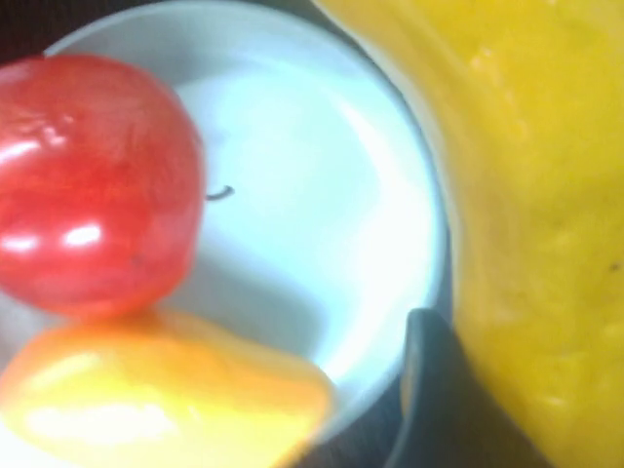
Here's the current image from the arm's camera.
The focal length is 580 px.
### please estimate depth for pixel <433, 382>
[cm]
8.6

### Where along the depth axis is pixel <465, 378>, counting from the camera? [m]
0.088

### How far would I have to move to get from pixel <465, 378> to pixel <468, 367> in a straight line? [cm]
0.5

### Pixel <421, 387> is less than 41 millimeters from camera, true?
no

